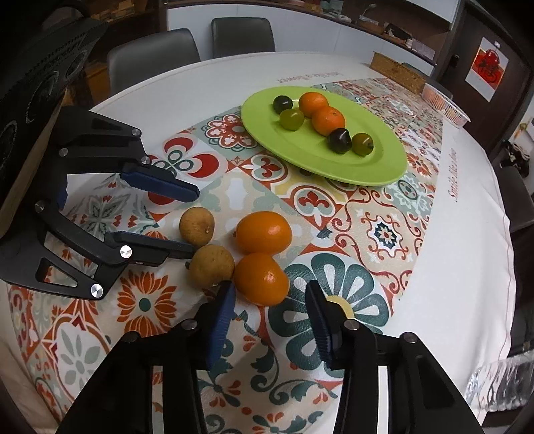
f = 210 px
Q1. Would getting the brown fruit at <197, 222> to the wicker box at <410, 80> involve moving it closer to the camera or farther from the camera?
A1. farther

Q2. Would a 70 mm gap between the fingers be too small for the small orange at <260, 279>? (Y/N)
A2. N

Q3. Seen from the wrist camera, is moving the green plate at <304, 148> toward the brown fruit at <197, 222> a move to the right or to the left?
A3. left

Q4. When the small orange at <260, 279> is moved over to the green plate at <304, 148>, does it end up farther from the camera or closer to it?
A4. farther

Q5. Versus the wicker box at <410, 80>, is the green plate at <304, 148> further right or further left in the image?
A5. left

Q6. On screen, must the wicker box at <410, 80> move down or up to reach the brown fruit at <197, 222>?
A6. down

